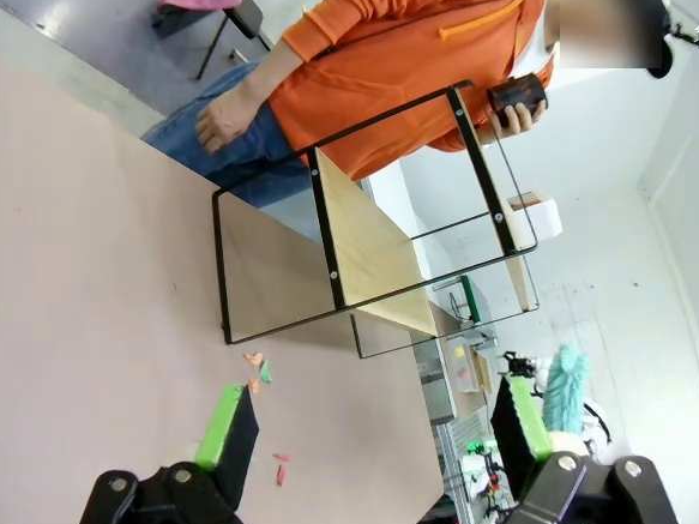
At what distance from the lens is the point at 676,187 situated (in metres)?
3.05

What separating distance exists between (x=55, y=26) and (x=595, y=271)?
4.05 meters

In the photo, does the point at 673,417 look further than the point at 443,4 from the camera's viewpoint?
Yes

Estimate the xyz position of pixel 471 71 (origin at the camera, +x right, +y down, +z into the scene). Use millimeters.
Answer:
(205, -328, 671)

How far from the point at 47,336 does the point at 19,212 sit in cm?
11.1

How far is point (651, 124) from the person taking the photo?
2.90 metres

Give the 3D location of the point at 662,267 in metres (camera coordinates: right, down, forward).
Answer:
(2.832, 0.016, 3.213)

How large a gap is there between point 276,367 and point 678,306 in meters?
3.86

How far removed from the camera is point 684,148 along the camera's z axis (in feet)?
9.27

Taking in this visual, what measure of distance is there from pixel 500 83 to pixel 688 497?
375.9 centimetres

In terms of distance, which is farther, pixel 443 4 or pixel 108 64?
pixel 108 64

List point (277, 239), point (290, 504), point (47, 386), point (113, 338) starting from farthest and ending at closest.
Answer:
point (277, 239), point (290, 504), point (113, 338), point (47, 386)

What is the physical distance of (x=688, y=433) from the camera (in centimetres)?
256.6

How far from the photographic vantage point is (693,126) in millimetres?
2615

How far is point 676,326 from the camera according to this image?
2.96 metres

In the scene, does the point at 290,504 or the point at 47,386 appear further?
the point at 290,504

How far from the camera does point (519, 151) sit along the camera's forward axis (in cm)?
303.6

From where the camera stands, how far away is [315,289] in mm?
810

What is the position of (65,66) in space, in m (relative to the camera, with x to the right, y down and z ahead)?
(-0.928, -0.647, 1.098)

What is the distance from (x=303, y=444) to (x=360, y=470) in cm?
19.0

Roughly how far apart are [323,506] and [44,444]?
0.42 meters

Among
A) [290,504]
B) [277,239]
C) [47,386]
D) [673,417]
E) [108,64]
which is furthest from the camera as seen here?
[673,417]

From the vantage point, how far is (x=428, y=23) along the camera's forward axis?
23.90 inches
